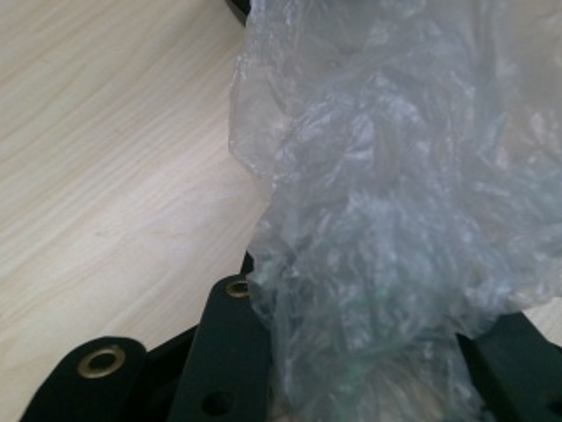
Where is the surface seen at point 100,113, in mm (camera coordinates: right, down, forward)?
(-113, -61, 246)

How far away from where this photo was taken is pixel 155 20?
0.26 metres

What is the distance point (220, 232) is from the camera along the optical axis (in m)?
0.21

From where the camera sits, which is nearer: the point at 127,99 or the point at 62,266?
the point at 62,266

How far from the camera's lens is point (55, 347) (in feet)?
0.68

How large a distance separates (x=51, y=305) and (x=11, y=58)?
17.2 centimetres

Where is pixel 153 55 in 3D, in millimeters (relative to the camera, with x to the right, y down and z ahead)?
(-83, -102, 255)

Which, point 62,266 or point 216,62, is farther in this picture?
point 216,62

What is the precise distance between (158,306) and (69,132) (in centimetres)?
12.6

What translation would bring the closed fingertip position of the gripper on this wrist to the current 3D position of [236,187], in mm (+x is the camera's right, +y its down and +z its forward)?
(-41, -21, 109)

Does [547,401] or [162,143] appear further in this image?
[162,143]

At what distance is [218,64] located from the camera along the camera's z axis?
0.813ft

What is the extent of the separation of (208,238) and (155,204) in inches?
1.49

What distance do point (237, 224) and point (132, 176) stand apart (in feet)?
0.23

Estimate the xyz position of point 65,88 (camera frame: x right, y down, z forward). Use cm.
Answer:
(-13.9, -7.9, 25.4)

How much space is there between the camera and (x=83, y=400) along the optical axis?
5.6 cm

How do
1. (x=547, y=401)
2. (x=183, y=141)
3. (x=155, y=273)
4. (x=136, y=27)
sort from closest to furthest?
(x=547, y=401), (x=155, y=273), (x=183, y=141), (x=136, y=27)

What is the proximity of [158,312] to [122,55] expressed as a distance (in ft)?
0.56

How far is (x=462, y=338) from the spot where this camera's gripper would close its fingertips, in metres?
0.05

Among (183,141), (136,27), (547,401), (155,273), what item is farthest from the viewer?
(136,27)

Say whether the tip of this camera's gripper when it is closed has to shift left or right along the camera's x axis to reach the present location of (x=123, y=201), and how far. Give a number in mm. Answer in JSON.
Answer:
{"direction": "left", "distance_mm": 107}

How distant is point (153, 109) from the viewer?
0.24 m

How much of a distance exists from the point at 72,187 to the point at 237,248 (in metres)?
0.11

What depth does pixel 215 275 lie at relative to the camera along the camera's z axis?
20.8 cm

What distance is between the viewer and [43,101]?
0.830 feet

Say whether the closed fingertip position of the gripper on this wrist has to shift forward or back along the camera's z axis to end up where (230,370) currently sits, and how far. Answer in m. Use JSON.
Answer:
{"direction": "back", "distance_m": 0.053}

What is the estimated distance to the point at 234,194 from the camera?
0.22m
